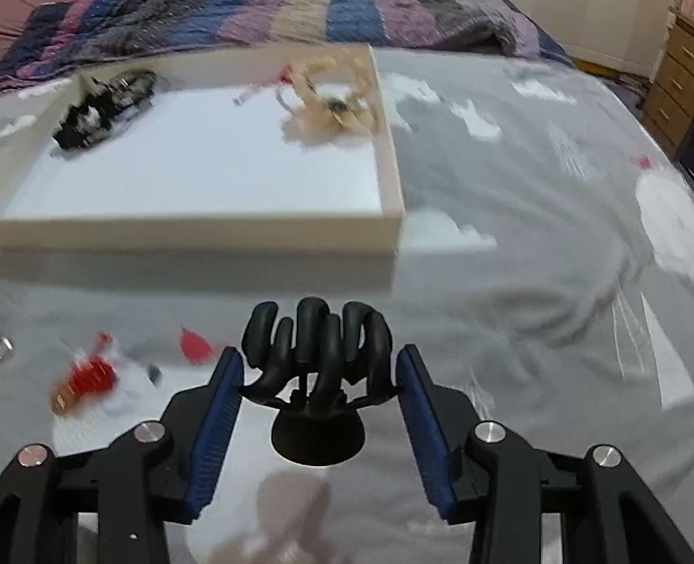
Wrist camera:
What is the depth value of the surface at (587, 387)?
about 19.4 centimeters
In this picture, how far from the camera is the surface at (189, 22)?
about 104.6 centimeters
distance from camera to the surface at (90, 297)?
about 21.7 centimeters
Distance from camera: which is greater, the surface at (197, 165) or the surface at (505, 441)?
the surface at (197, 165)
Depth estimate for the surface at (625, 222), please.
about 26.5 centimeters
